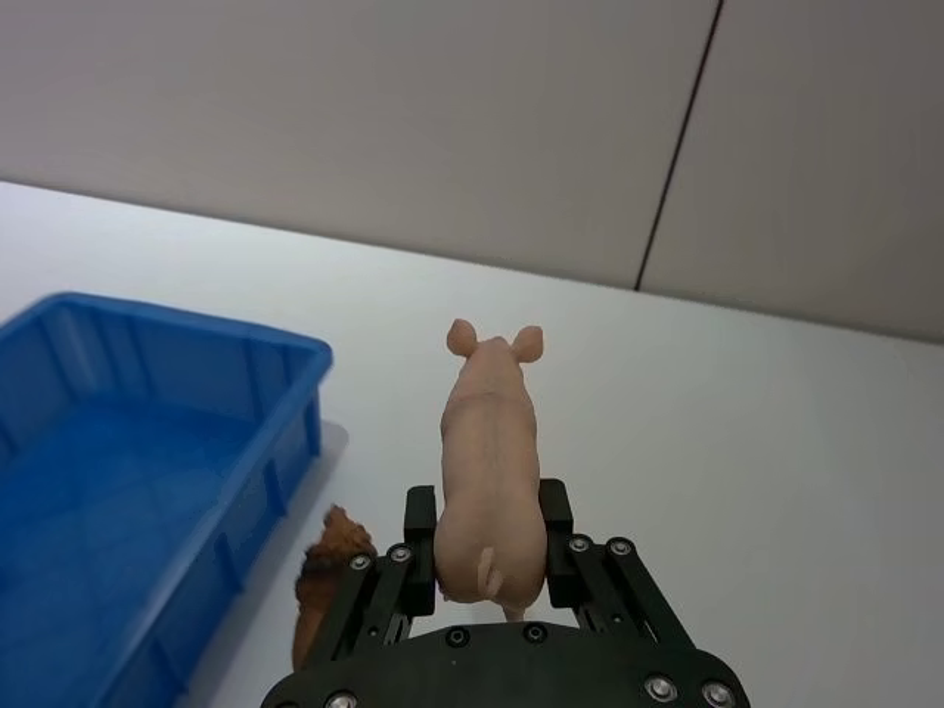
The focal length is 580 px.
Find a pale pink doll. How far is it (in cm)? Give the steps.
Position in the image: (487, 444)
Edge pixels: (441, 467), (539, 472)
Size in the image = sqrt((539 - 441)**2 + (472 - 467)**2) = 98 px
Physical size ~ 2.7 cm
Depth = focal length * physical size / size in the image = 580 * 2.7 / 98 = 16.0 cm
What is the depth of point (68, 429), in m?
0.348
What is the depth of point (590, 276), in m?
0.569
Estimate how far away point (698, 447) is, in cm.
39.5
